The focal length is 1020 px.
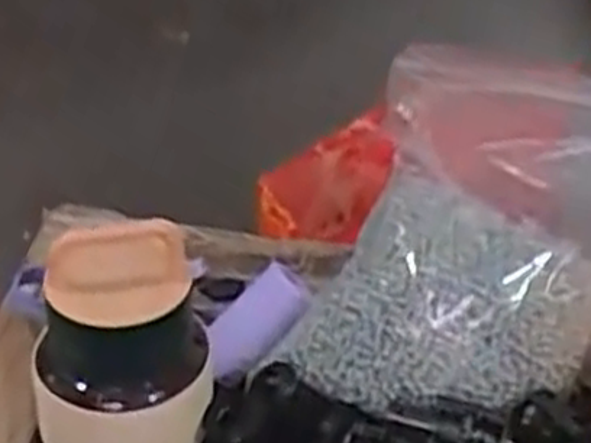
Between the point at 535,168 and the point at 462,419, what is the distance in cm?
12.6

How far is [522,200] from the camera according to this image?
49.6cm

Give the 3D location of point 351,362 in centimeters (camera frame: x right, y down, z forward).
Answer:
(2.5, 6.4, 46.2)

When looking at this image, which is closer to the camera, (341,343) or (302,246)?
(341,343)

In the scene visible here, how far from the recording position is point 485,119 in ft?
1.62

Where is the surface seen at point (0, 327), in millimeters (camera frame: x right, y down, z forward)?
(-150, 54, 522)

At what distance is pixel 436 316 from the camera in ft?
1.47

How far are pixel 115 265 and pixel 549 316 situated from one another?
188 mm

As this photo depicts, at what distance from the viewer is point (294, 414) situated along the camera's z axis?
471mm

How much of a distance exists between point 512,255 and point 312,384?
0.359ft

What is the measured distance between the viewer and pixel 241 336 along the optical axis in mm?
533

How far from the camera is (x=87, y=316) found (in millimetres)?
408

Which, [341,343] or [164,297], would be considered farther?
[341,343]

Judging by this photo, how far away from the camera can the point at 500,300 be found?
1.466 feet

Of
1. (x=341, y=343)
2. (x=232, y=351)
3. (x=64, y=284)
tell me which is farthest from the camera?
(x=232, y=351)

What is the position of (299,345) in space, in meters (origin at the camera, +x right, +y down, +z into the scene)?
(0.002, 0.058, 0.482)

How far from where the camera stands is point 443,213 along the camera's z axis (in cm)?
47.8

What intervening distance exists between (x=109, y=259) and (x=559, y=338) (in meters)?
0.20

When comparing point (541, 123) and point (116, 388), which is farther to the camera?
point (541, 123)

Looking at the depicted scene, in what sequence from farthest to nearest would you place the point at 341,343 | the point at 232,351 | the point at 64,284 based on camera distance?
the point at 232,351, the point at 341,343, the point at 64,284

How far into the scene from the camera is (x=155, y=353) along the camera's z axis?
0.43 m

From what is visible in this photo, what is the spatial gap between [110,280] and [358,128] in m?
0.44

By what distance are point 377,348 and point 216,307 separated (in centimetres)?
11.8
